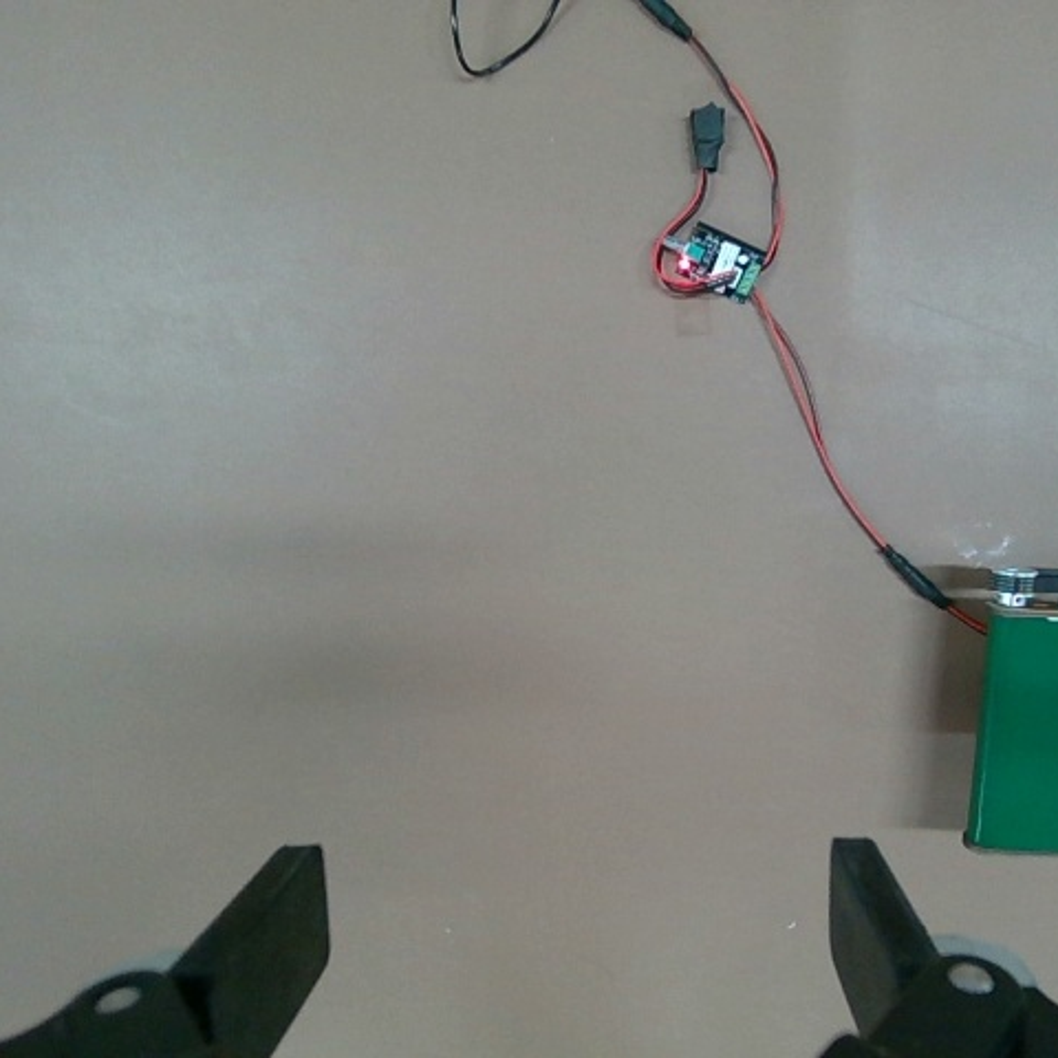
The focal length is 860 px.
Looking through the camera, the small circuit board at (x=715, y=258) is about 54 cm away.
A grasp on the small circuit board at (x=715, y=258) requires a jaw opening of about 5 cm.
